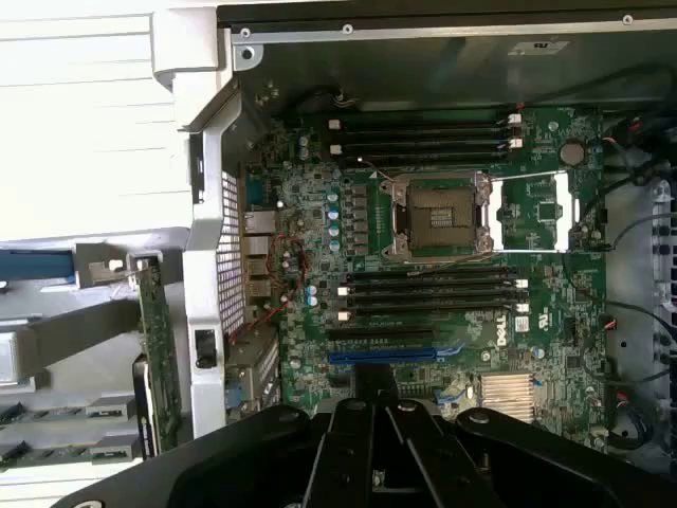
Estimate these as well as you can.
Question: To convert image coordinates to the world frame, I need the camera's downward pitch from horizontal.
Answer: Approx. 89 degrees

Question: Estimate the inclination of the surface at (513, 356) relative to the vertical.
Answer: Approx. 88 degrees

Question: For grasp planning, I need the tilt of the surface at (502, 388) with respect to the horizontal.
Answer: Approx. 2 degrees

